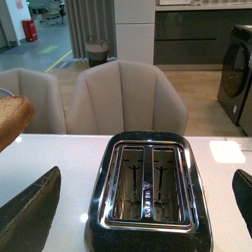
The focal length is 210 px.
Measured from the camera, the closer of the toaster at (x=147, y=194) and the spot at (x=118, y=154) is the toaster at (x=147, y=194).
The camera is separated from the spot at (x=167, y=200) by 44.5 centimetres.
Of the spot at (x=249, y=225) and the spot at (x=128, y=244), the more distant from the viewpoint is the spot at (x=128, y=244).
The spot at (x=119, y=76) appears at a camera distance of 90.3 centimetres.
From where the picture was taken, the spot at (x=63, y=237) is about 43.4 centimetres away.
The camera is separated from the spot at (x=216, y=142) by 69.9 centimetres.
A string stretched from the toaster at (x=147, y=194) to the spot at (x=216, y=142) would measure 50.0 centimetres.
